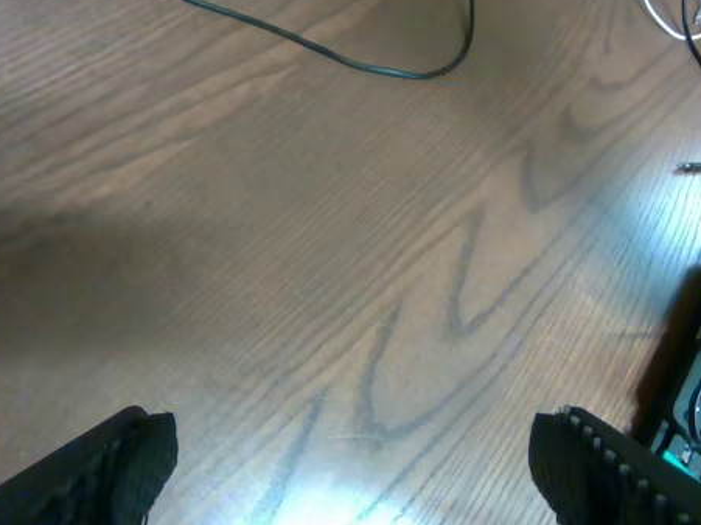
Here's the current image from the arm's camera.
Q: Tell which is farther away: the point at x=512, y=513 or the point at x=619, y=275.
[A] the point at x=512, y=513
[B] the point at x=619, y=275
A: [B]
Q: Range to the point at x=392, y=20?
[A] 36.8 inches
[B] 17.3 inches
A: [B]
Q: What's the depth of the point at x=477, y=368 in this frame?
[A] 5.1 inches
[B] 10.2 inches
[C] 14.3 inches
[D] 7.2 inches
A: [C]
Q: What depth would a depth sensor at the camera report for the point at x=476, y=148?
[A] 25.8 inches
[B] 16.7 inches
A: [B]
